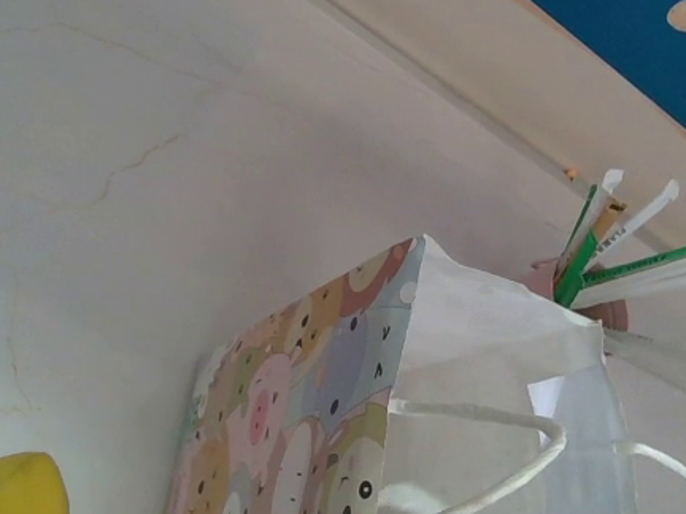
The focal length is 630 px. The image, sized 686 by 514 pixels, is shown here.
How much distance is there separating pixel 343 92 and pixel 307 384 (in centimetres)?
40.7

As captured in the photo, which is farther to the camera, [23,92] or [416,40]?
[416,40]

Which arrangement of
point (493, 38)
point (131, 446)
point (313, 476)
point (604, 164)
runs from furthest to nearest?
point (604, 164), point (493, 38), point (131, 446), point (313, 476)

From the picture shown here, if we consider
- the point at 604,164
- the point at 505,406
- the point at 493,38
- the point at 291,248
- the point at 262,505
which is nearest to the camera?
the point at 262,505

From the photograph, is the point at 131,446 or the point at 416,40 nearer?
the point at 131,446

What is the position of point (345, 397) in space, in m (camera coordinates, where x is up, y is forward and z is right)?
(-0.054, 0.239, 0.001)

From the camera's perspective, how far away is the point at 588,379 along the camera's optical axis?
11.45 inches

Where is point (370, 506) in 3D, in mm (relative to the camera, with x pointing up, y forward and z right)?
(-80, 199, 9)

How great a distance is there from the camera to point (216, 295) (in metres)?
0.483

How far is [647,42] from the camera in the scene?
0.600 m

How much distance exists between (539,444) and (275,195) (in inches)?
12.35

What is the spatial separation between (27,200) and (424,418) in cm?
30.9

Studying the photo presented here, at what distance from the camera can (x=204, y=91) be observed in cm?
53.9

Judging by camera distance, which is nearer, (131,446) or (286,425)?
(286,425)

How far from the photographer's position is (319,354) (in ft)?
0.905

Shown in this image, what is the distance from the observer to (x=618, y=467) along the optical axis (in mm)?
273

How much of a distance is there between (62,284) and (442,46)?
460 mm

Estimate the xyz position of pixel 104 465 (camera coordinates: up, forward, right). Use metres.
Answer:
(-0.135, 0.409, -0.154)

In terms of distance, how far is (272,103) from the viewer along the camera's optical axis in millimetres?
569

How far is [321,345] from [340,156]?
1.104ft

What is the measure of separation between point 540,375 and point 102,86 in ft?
1.289

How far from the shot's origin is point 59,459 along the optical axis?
0.397 metres

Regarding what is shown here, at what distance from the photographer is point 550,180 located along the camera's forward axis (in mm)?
730
